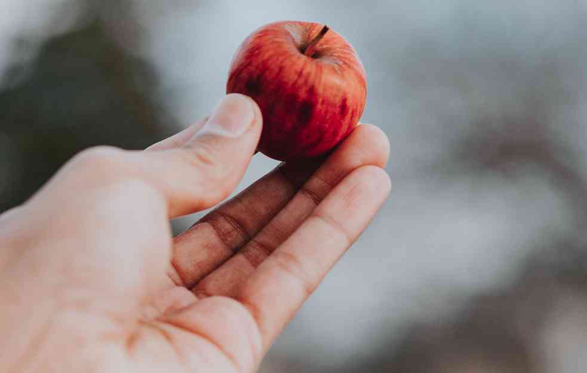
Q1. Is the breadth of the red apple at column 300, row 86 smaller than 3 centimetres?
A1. no

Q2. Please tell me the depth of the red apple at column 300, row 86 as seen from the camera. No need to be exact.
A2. 24 centimetres

